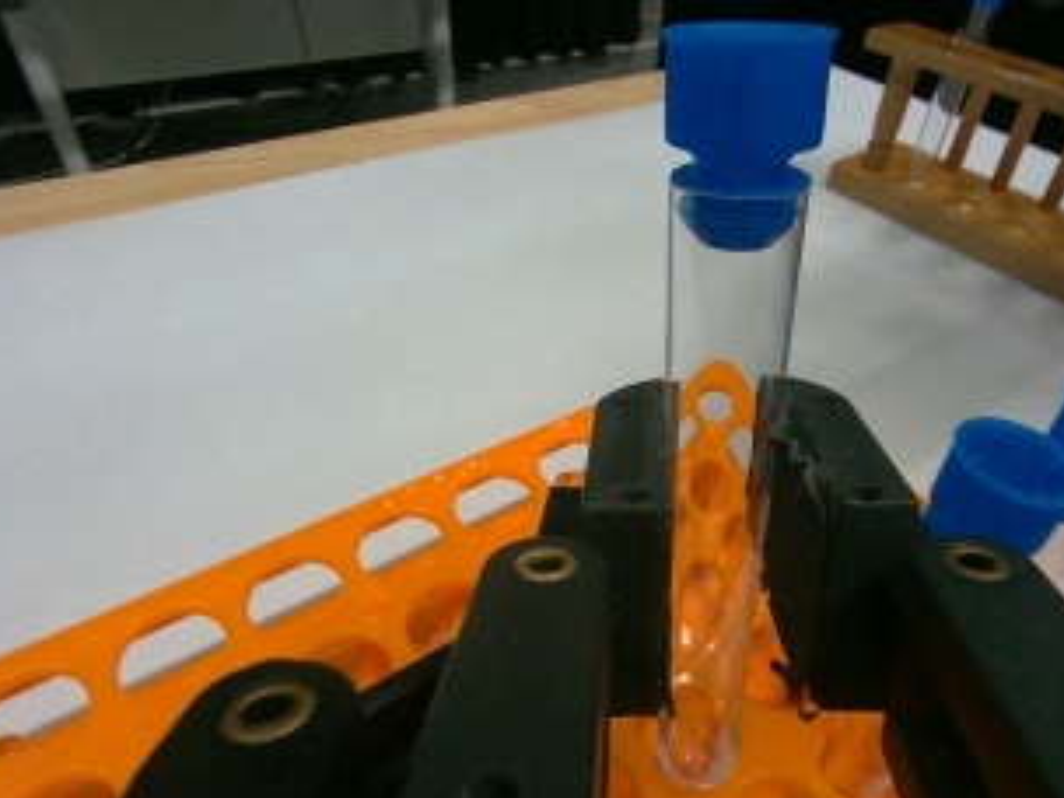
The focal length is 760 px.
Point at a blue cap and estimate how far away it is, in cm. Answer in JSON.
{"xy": [1006, 491], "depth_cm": 8.0}
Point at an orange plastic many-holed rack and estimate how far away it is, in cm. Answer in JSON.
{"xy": [29, 782], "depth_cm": 12.0}
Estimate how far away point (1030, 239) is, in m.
0.38
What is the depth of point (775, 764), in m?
0.13
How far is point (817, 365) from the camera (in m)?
0.31
